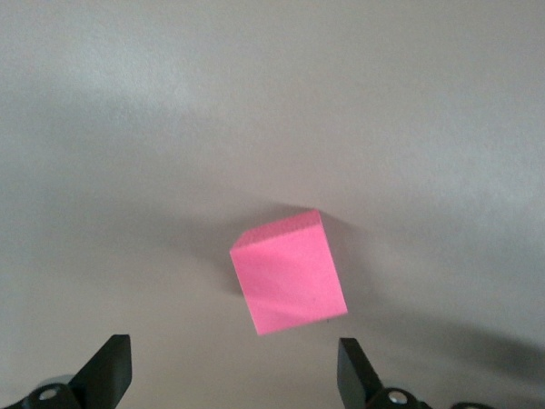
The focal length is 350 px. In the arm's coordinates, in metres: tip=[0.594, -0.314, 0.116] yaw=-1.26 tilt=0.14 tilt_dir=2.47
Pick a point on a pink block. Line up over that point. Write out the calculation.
Pink block: pixel (282, 258)
Going straight down, the gripper lands at: (252, 302)
Gap right in the picture ≈ 0.019 m
Gap up in the picture ≈ 0.030 m
Picture right, in the arm's axes = (cos(yaw), sin(yaw)) = (cos(-1.26), sin(-1.26)) = (0.306, -0.952)
Picture up, in the arm's axes = (-sin(yaw), cos(yaw)) = (0.952, 0.306)
Move = gap right × picture right + gap up × picture up = 0.019 × (0.306, -0.952) + 0.030 × (0.952, 0.306) = (0.034, -0.009) m
New position = tip + move = (0.594, -0.314) + (0.034, -0.009) = (0.628, -0.323) m
Length of the move = √(0.034² + (-0.009)²) = 0.035 m
Already lined up (within 0.02 m)? 0.035 ≥ 0.02, so no
